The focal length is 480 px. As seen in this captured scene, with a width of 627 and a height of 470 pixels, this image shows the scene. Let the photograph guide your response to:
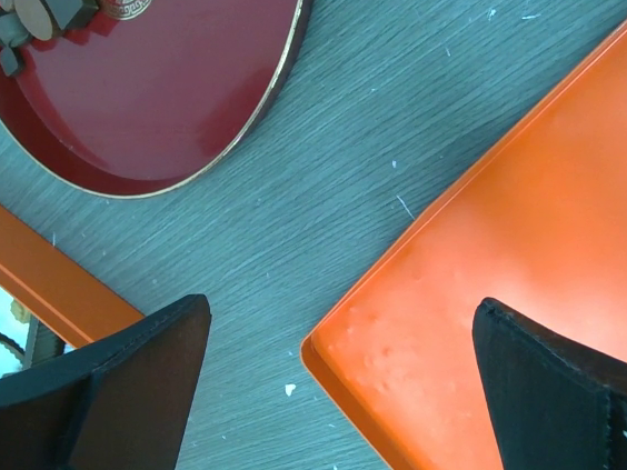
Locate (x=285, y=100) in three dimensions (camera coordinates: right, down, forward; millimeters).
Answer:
(-16, -79, 289)

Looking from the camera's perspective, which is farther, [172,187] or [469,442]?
[172,187]

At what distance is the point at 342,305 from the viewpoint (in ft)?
0.973

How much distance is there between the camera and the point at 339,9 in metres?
0.262

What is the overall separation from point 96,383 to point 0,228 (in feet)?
1.297

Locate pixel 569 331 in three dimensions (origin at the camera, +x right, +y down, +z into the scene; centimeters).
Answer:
(13.2, 5.0, 23.7)

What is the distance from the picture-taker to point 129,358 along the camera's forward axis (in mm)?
97

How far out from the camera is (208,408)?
37.2 cm

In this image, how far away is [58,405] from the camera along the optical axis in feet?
0.244

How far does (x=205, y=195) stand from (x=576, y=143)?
22.7 centimetres

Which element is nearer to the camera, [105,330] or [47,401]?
[47,401]

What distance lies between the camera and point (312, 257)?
30.1 centimetres

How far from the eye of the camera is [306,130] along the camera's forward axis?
0.286m

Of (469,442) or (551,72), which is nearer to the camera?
(551,72)

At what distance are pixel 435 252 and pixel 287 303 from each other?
0.107 m

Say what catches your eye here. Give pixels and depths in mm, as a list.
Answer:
- plate (169, 100): 325 mm

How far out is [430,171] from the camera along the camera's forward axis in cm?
25.6

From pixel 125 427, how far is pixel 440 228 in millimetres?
199
